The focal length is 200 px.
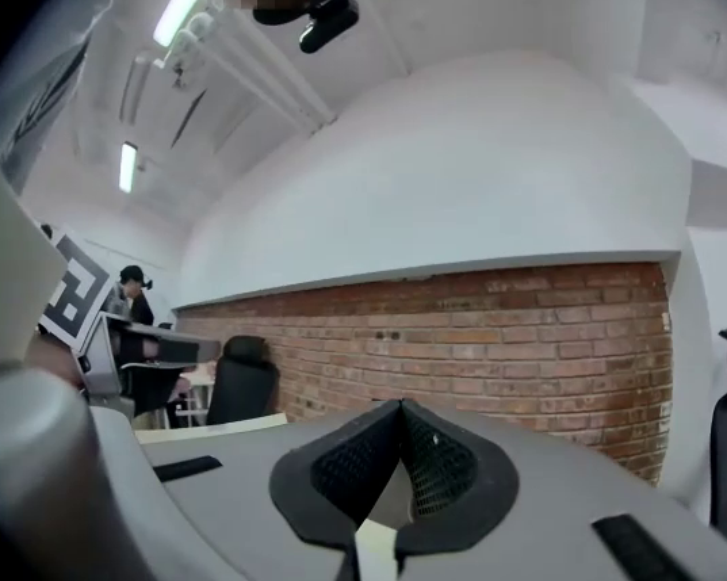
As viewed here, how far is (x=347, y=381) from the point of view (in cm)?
85.2

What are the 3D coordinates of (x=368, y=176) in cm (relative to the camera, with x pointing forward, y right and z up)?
(92.2, 1.2, 54.7)

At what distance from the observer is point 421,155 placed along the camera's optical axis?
778 mm

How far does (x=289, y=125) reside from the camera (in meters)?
1.717

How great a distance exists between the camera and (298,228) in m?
1.131

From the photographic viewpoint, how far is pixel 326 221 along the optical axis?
0.999 metres

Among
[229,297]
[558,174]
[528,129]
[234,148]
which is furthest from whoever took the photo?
[234,148]

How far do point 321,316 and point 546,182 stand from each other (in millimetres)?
1099

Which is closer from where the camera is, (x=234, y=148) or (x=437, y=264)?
(x=437, y=264)

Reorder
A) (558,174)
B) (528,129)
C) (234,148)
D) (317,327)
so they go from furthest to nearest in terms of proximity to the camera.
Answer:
1. (234,148)
2. (317,327)
3. (528,129)
4. (558,174)

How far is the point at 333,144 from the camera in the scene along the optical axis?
4.050 ft

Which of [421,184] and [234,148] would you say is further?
[234,148]

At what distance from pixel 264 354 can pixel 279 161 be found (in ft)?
5.353

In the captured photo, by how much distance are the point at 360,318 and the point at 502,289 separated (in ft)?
1.933

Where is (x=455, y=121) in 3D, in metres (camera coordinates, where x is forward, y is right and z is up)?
(0.731, 0.388, 0.796)

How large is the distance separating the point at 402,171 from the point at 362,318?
0.671 m

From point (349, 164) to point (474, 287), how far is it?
0.919 meters

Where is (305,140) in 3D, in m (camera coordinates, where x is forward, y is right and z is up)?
(1.550, -0.536, 1.277)

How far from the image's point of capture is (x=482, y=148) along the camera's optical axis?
0.620m

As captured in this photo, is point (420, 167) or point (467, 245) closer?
point (467, 245)

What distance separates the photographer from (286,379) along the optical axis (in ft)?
3.540

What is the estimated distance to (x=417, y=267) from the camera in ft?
2.195

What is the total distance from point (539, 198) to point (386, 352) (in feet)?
2.556
